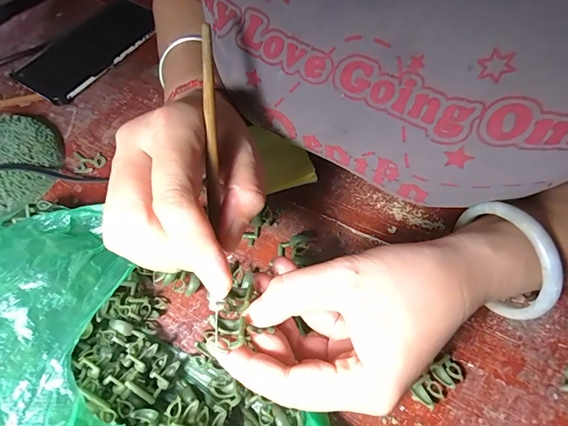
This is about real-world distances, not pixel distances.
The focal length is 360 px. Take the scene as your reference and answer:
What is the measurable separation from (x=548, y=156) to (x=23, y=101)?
0.46 meters

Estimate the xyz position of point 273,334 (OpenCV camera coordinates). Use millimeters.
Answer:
(-6, 64, 189)

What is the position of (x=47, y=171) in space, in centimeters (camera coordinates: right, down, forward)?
(-21.1, -3.7, 31.8)

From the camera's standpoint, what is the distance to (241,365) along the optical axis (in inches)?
6.87

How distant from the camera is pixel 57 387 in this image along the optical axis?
0.646 ft

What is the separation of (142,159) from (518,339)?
0.27 metres

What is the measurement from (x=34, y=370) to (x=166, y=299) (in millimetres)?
94

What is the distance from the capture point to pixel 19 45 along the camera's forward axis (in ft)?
1.36

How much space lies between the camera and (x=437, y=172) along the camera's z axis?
0.19 meters

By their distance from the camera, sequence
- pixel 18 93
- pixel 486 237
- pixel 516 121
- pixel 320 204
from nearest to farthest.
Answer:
pixel 516 121
pixel 486 237
pixel 320 204
pixel 18 93

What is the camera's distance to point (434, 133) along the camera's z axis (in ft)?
0.58

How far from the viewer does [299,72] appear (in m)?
0.20

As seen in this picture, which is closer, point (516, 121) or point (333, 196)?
point (516, 121)

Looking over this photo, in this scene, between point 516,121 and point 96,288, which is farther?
point 96,288

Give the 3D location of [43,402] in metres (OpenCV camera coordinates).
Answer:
(-0.129, 0.102, 0.192)

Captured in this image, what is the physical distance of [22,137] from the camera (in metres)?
0.33

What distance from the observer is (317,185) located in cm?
31.1

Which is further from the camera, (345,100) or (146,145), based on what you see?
(345,100)

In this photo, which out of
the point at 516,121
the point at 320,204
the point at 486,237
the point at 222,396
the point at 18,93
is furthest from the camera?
the point at 18,93

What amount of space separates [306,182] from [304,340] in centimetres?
14.3

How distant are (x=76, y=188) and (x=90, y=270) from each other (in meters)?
0.14

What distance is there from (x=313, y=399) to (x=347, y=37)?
6.91 inches

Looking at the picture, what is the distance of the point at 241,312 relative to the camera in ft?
0.61
